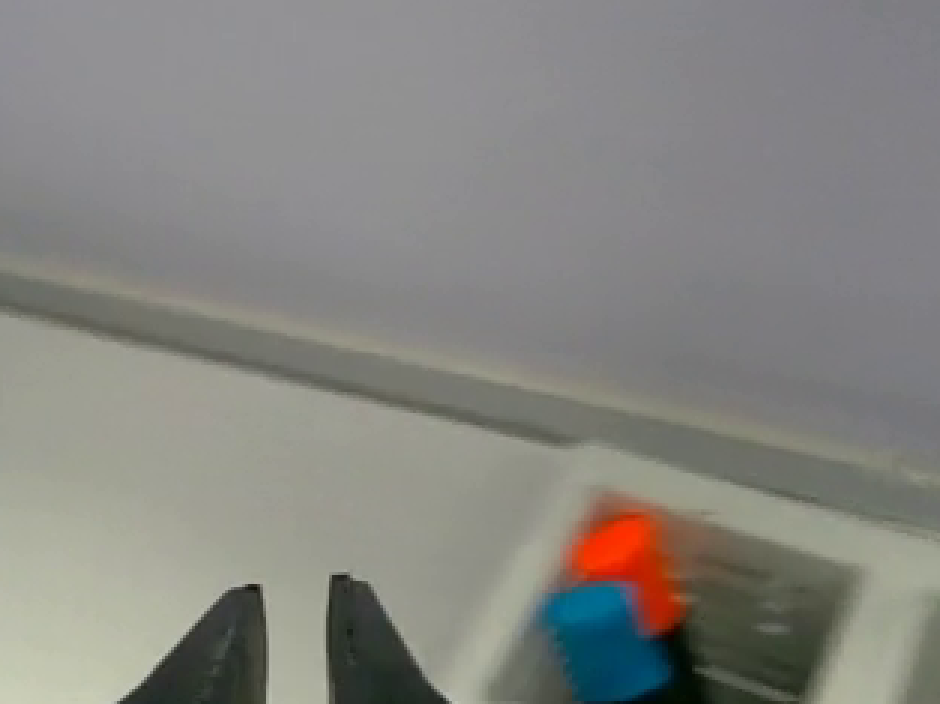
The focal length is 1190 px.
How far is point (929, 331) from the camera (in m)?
0.434
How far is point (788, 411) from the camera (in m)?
0.495
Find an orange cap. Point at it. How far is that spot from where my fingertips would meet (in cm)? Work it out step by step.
Where the fingertips would meet: at (296, 611), depth ≈ 14.9 cm
Orange cap: at (621, 552), depth ≈ 32.6 cm
Ahead = object depth - fingertip depth = 32.6 - 14.9 = 17.7 cm
Right of the fingertips ≈ 8.3 cm
Down from the fingertips ≈ 0.7 cm
Distance = sqrt(ahead^2 + right^2 + down^2) = sqrt(17.7^2 + 8.3^2 + 0.7^2) = 19.6 cm
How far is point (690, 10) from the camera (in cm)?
38.6
